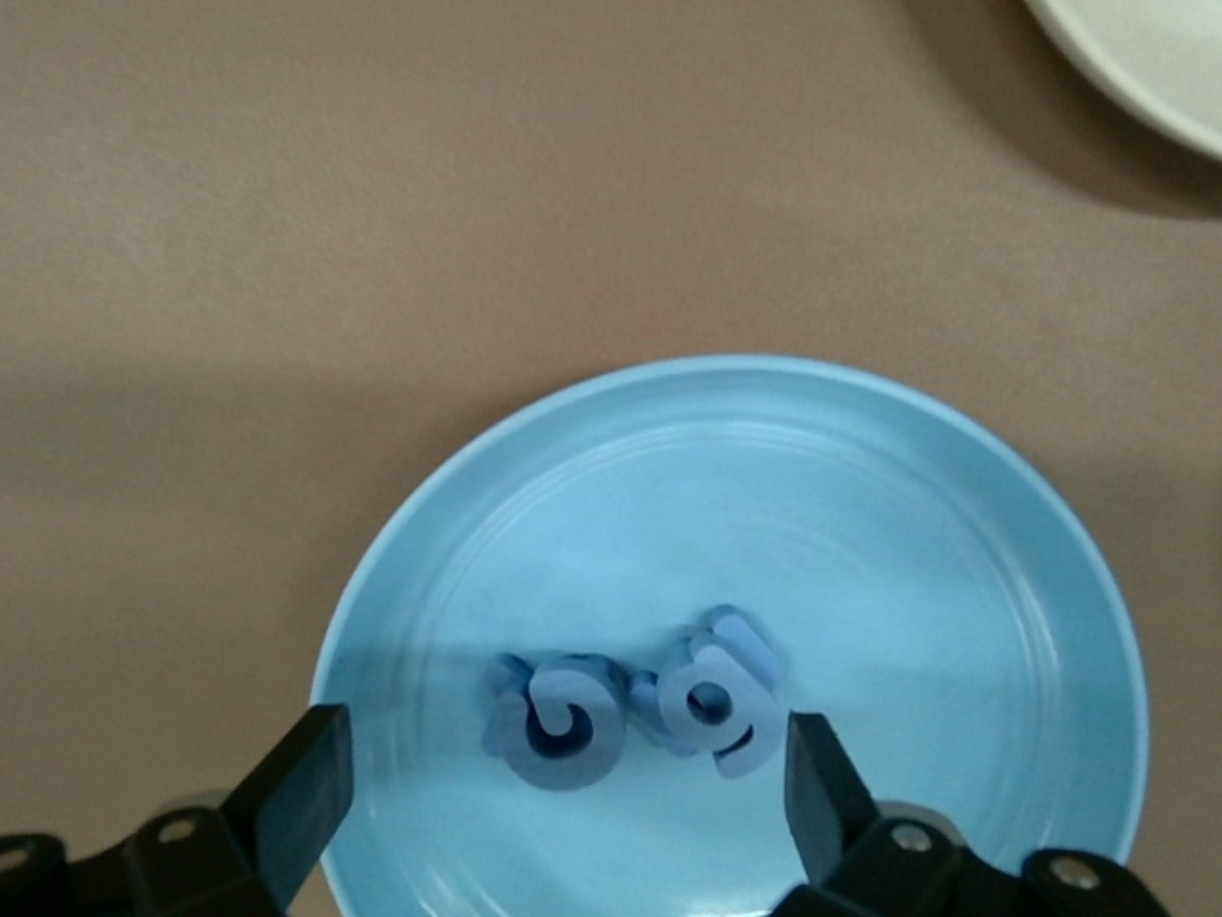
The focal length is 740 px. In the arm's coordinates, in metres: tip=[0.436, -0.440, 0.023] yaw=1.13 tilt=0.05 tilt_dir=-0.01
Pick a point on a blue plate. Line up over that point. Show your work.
Blue plate: at (940, 610)
Going straight down, the gripper lands at: (572, 722)
Offset right in the picture ≈ 0.094 m
Offset up in the picture ≈ 0.020 m
Picture right, in the arm's axes = (cos(yaw), sin(yaw)) = (cos(1.13), sin(1.13)) = (0.427, 0.904)
Picture up, in the arm's axes = (-sin(yaw), cos(yaw)) = (-0.904, 0.427)
Move = offset right × picture right + offset up × picture up = 0.094 × (0.427, 0.904) + 0.020 × (-0.904, 0.427) = (0.022, 0.094) m
Goal = tip + move = (0.436, -0.440) + (0.022, 0.094) = (0.458, -0.346) m
Length of the move = √(0.022² + 0.094²) = 0.097 m
Lined up already (within 0.02 m)? 0.097 ≥ 0.02, so no
